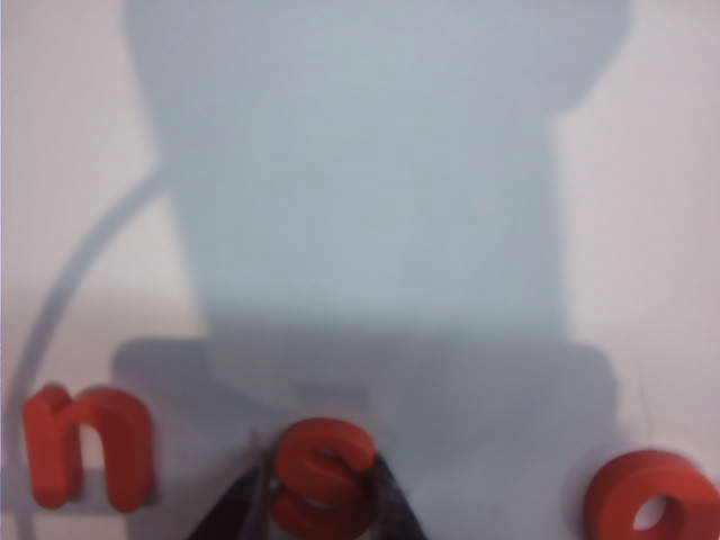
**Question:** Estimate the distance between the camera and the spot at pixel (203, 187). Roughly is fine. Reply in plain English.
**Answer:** 9 cm.

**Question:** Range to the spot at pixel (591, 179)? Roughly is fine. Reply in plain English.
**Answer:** The depth is 9 cm.

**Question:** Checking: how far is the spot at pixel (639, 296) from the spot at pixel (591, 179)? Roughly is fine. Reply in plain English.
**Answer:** 2 cm or so.

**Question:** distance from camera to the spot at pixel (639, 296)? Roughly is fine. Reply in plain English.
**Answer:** About 9 cm from the camera.

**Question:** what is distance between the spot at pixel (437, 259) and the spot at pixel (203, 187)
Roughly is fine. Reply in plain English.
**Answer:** About 4 cm.

